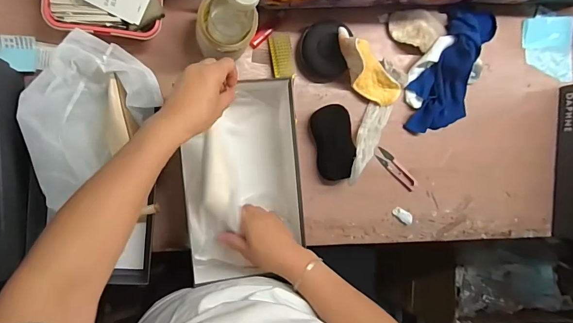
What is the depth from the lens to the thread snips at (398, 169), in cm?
66.1
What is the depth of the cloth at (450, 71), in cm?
64.0
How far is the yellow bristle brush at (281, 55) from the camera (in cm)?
60.2
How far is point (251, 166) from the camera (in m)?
0.52
